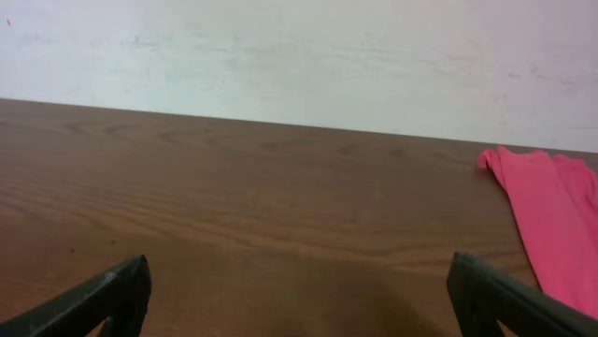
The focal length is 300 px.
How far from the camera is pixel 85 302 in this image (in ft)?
0.221

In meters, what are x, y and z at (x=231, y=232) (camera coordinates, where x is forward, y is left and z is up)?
(0.343, 0.074, -0.074)

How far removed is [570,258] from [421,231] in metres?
0.148

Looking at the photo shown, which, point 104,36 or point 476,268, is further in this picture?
point 104,36

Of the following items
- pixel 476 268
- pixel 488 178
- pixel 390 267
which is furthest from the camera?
pixel 488 178

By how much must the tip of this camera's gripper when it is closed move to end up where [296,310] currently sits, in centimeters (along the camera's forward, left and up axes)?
(17.0, -0.1, -9.1)

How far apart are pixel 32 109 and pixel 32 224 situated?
1.421ft

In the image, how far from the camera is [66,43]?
1.975ft

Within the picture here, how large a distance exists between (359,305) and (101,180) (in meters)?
0.377

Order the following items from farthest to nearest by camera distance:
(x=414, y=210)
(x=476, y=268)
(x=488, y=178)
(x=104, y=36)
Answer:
(x=104, y=36)
(x=488, y=178)
(x=414, y=210)
(x=476, y=268)

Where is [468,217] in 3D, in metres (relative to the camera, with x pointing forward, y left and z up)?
(0.383, -0.219, -0.064)

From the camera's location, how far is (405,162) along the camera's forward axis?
0.499m

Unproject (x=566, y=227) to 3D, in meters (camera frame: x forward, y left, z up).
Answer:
(0.353, -0.318, -0.070)

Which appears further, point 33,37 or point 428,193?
point 33,37

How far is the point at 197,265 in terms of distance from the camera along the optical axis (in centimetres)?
30.3

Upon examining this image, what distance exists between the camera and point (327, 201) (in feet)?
1.312

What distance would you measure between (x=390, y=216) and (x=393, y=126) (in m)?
0.256

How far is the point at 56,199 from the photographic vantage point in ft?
1.252

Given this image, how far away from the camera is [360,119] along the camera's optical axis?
584mm

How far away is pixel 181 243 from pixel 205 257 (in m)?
0.035

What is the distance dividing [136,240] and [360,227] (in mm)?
251

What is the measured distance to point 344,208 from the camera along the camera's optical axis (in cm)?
39.0

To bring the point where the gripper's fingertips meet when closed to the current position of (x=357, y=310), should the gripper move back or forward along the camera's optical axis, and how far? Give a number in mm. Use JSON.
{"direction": "forward", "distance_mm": 173}

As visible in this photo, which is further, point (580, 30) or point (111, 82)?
point (111, 82)

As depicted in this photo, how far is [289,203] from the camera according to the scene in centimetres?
39.3

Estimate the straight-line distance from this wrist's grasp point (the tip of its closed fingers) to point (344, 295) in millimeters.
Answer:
208

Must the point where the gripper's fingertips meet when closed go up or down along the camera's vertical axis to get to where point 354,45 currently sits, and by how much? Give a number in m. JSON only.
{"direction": "up", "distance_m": 0.244}
